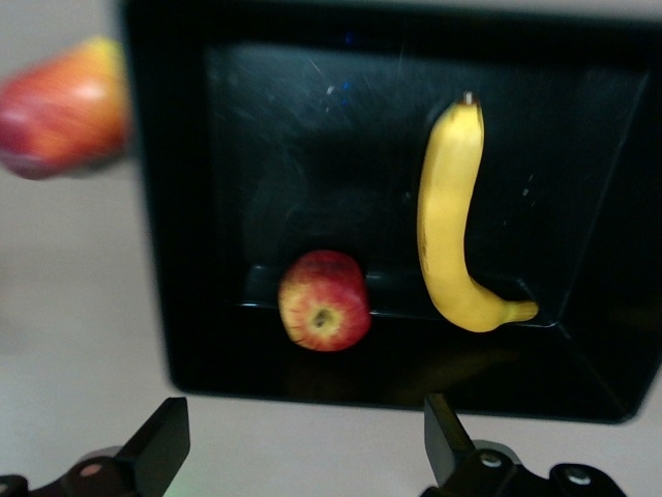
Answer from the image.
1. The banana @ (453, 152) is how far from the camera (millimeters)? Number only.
265
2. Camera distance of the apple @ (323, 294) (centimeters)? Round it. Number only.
28
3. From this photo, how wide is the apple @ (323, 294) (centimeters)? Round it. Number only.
6
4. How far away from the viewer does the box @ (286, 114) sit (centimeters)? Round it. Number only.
29
